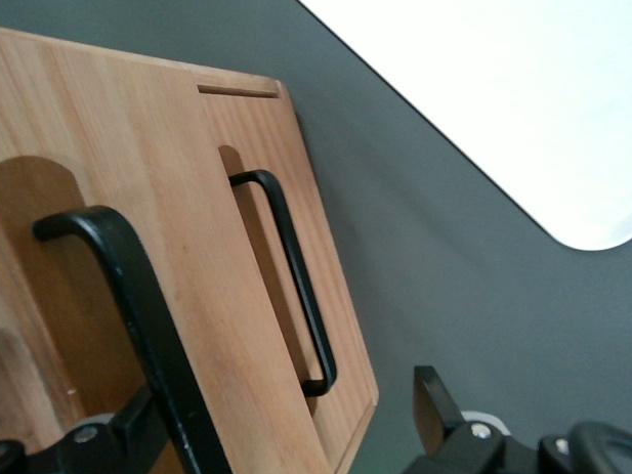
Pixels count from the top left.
1. I'm wondering how far the point at x=595, y=364 is from the black bar handle at x=139, y=298. Report lengths in mm. Digits only.
366
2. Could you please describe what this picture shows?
A tilted view shows light wooden furniture fronts with two black handles, a plain grey surface, a bright white panel with a rounded corner, and black gripper parts along the bottom edge.
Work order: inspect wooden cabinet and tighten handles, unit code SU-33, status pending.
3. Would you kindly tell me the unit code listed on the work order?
SU-33
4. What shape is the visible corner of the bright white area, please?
The corner is smoothly rounded.
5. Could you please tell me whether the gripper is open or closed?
It looks open.
6. Depth check: which is nearer the camera, the point at x=275, y=453 or the black bar handle at x=139, y=298?
black bar handle at x=139, y=298
7. Which has the lower depth value, the point at x=77, y=437 or the point at x=2, y=154?
point at x=77, y=437
